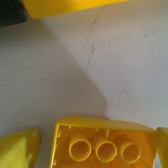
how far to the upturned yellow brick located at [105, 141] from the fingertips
1.4 cm

